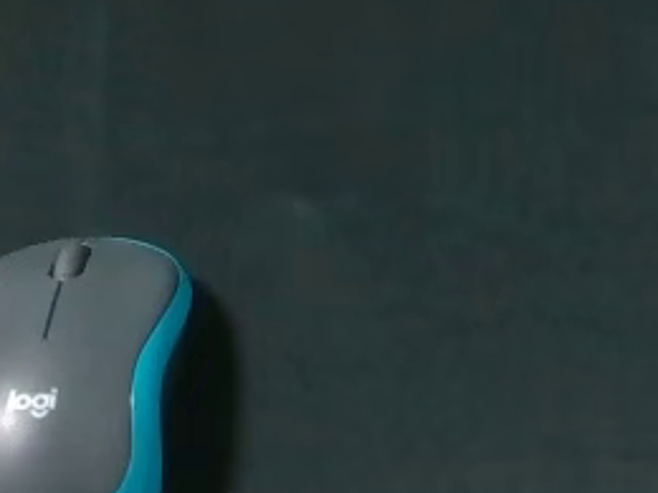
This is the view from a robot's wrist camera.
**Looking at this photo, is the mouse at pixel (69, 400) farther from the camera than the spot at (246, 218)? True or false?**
false

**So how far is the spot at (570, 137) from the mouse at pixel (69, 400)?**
16.9 centimetres

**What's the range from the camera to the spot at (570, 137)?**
45.8 centimetres

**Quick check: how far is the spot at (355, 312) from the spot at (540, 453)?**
6.5 centimetres

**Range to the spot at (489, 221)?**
44.2 centimetres

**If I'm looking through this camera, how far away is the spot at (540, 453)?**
39.8 centimetres

